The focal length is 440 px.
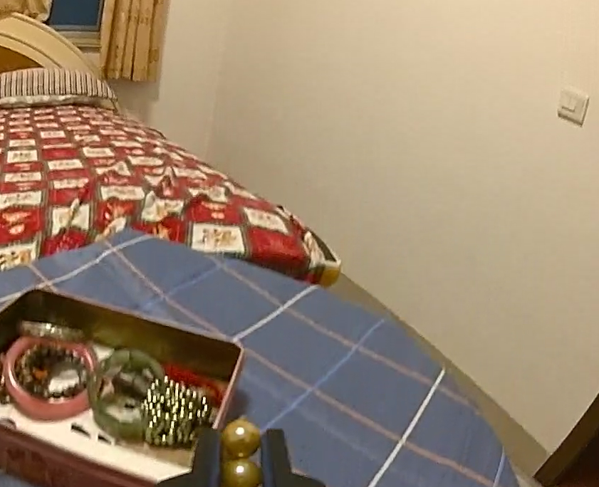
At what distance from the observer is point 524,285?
124.3 centimetres

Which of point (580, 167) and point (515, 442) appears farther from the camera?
point (515, 442)

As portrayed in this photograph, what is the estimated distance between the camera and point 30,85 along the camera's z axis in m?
1.661

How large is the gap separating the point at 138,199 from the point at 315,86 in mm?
1463

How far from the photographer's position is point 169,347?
343 millimetres

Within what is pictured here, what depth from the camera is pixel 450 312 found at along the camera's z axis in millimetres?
1467

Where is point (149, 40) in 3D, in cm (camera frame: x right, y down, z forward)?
(-77.5, -118.2, 216.8)

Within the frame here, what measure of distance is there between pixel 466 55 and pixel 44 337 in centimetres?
150.4

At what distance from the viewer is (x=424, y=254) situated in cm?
155.2

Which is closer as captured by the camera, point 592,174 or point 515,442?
point 592,174

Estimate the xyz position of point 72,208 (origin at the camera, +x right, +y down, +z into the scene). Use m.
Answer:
(-0.325, -0.062, 0.574)

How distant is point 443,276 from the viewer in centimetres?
149.2

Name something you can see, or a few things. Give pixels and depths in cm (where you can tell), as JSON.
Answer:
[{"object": "green bangle", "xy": [121, 396]}, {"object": "pink bangle", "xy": [50, 406]}, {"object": "gold bead necklace", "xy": [240, 474]}, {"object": "blue checked cloth", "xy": [392, 403], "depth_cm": 37.8}]

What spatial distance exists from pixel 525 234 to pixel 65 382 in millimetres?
1305

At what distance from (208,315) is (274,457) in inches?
13.91

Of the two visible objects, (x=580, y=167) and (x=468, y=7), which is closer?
(x=580, y=167)

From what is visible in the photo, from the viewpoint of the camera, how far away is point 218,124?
8.604ft

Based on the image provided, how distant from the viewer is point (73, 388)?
0.283m
